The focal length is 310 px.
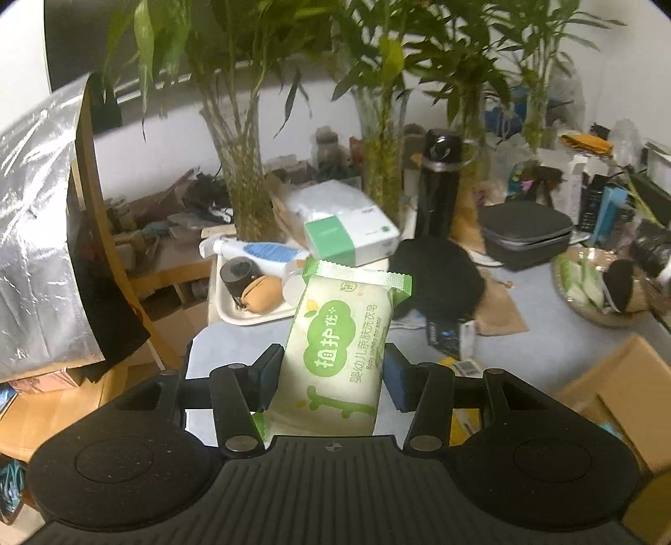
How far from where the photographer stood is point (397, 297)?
0.170 meters

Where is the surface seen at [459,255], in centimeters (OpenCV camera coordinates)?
(16.4, -3.0, 37.9)

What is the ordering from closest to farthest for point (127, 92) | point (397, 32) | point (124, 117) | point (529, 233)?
1. point (397, 32)
2. point (529, 233)
3. point (127, 92)
4. point (124, 117)

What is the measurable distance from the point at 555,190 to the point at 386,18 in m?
0.543

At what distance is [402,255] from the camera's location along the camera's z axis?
379 mm

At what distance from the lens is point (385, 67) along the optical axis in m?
0.335

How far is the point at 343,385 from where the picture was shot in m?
0.134

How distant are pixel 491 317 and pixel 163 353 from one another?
0.731 m

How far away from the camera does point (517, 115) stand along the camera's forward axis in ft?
2.878

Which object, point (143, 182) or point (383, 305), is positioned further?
point (143, 182)

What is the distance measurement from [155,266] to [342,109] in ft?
2.530

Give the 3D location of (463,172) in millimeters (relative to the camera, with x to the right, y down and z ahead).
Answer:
(214, -176, 458)

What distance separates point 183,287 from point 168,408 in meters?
0.815

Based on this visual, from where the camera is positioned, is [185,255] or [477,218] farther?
[185,255]

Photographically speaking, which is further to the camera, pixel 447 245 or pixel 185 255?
pixel 185 255

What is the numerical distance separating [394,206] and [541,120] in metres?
0.498

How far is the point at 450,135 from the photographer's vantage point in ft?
1.275

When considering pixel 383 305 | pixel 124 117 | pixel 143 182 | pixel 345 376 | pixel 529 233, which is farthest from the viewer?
pixel 143 182

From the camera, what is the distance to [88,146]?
0.424 meters

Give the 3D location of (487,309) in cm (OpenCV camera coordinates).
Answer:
(23.2, 4.5, 42.5)

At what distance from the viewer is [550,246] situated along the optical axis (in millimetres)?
474

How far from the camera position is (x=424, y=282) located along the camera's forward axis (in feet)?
1.188

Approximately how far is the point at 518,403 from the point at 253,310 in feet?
1.355
